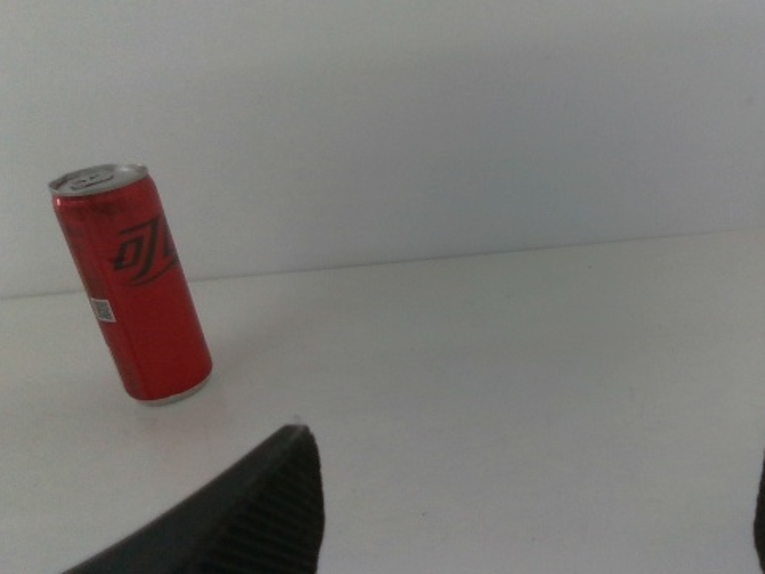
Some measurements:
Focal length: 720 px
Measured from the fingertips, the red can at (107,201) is 0.382 m away.
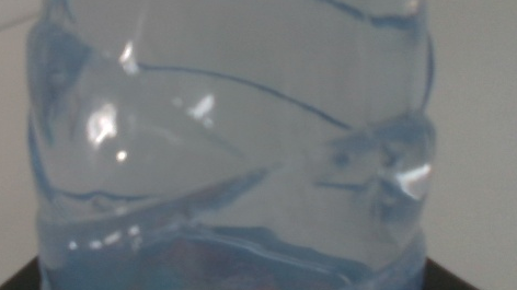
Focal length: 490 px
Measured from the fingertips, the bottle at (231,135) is 0.181 m away.
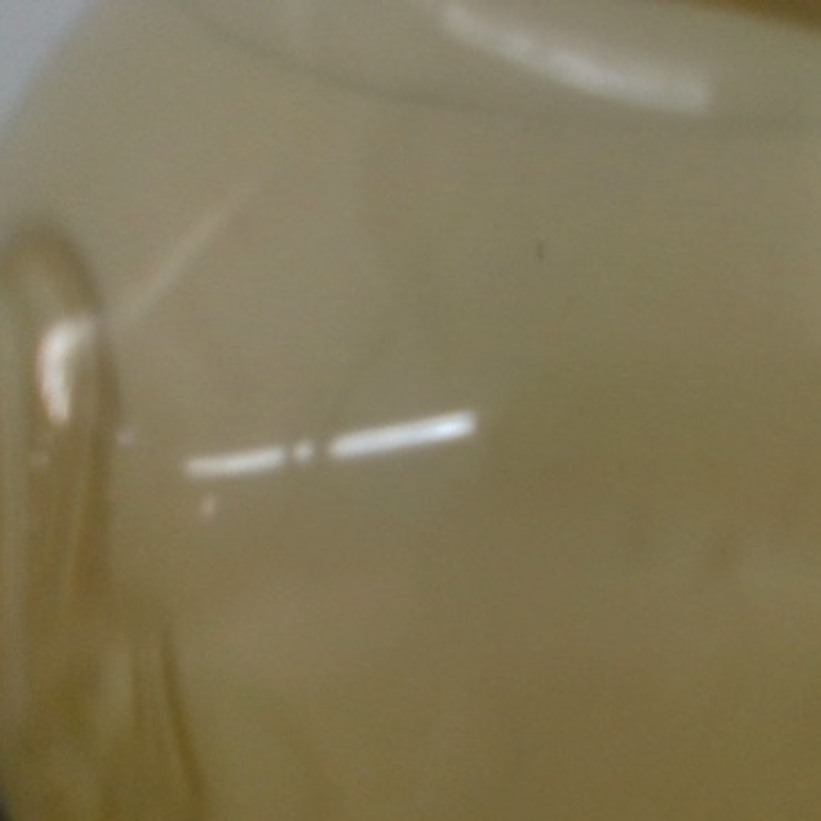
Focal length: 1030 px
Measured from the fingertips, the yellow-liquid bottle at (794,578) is 0.129 m away.
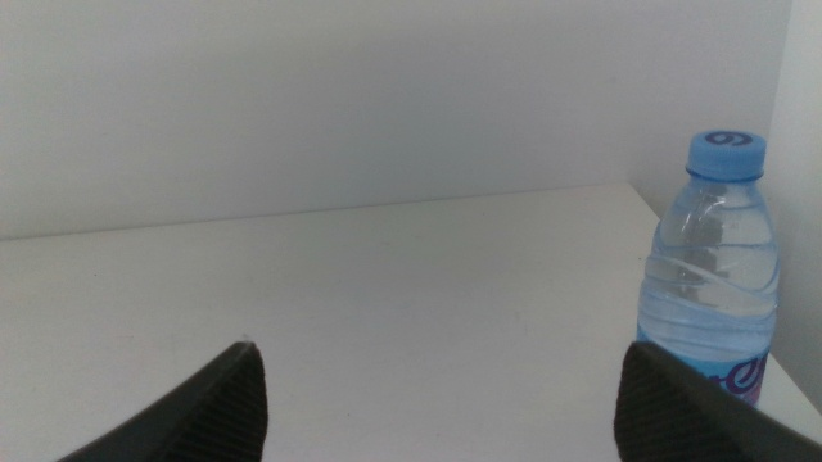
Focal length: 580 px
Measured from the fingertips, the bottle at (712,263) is 0.196 m away.
